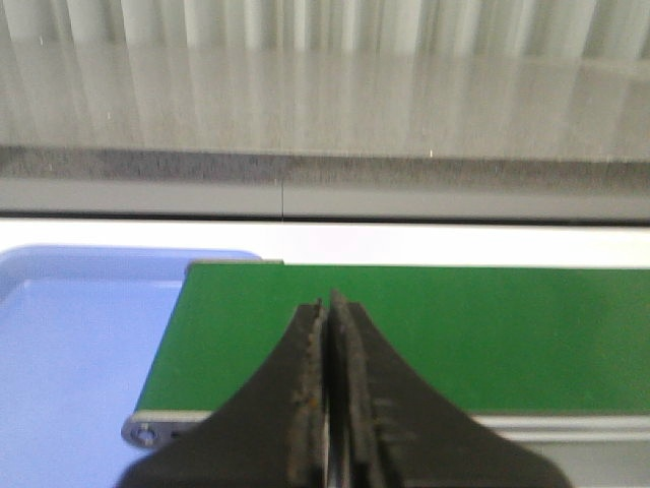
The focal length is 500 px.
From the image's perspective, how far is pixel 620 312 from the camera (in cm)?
36.4

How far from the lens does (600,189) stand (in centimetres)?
58.9

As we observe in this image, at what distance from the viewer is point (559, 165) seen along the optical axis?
1.865ft

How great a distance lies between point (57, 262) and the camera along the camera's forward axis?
1.588ft

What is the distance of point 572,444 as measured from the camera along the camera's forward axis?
29.9cm

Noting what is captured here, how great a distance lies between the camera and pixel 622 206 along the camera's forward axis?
606 mm

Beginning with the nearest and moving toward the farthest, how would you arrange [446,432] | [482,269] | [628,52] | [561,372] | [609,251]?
1. [446,432]
2. [561,372]
3. [482,269]
4. [609,251]
5. [628,52]

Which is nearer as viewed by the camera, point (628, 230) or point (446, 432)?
point (446, 432)

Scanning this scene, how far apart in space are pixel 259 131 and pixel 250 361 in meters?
0.36

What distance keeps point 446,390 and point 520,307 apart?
10.6 centimetres

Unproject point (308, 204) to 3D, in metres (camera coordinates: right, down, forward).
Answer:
(-0.021, -0.020, 0.600)

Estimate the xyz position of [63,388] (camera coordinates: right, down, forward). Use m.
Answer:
(-0.197, 0.125, 0.376)

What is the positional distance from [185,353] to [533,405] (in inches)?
8.46

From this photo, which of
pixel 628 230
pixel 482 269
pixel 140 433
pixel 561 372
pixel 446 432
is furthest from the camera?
pixel 628 230

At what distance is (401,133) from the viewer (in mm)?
618

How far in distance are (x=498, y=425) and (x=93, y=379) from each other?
11.51 inches

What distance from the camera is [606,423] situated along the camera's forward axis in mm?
290

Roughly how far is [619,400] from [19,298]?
0.49 metres

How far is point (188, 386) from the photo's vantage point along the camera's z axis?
29.8cm

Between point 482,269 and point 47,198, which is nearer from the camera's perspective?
point 482,269

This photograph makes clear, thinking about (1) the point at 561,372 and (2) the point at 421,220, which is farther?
(2) the point at 421,220

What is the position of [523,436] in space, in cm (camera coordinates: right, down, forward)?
(11.6, 12.6, 29.4)

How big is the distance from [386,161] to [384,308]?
0.788 ft
